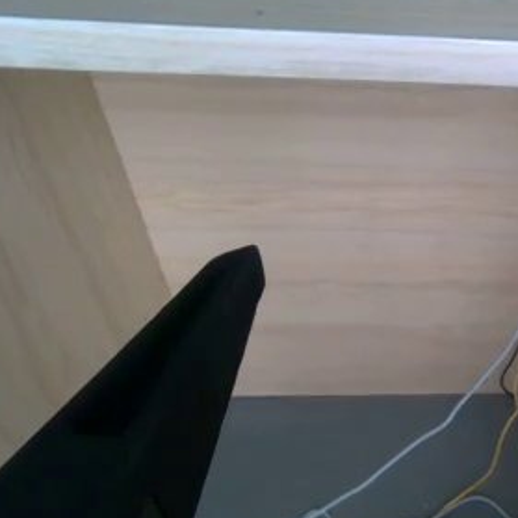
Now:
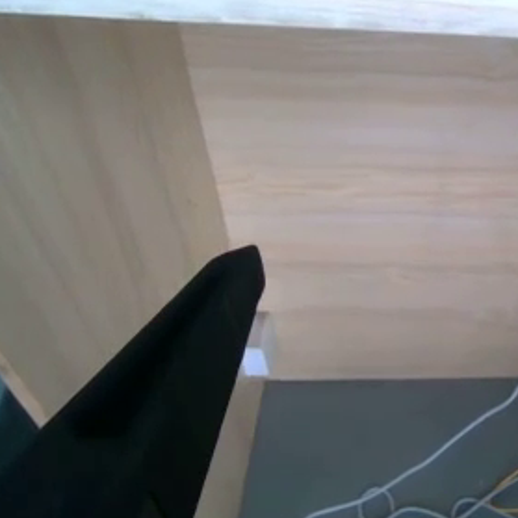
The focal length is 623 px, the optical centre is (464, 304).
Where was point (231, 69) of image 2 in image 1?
[137, 81]
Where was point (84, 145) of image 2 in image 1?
out of view
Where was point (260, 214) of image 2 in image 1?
[187, 230]
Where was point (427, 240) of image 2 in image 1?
[362, 256]
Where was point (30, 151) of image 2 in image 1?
out of view
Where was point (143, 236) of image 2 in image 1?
[22, 259]
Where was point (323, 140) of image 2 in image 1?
[243, 153]
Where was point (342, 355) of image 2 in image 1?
[284, 372]
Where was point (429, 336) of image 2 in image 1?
[373, 353]
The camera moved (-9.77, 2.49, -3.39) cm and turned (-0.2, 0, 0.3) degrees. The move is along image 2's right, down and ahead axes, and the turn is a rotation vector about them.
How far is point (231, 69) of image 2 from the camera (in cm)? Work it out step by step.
Match in image 1: (137, 81)
Lens distortion: small
Corrected for the turn = (137, 81) rotated by (0.2, 0, -0.3) degrees = (135, 80)
Shift in x = 135 - 231 = -96 px
Pixels from centre = 135 - 464 = -329 px
Depth = (focal length * move right - pixels from centre * move ahead) / shift = (623 * (-9.77) - (-329) * (-3.39)) / (-96) = (-6086.71 - 1115.31) / (-96) = -7202.02 / (-96) = 75.0 cm
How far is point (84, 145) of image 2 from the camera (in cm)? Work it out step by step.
Match in image 1: out of view, so can't triangulate
Estimated depth: about 49.4 cm
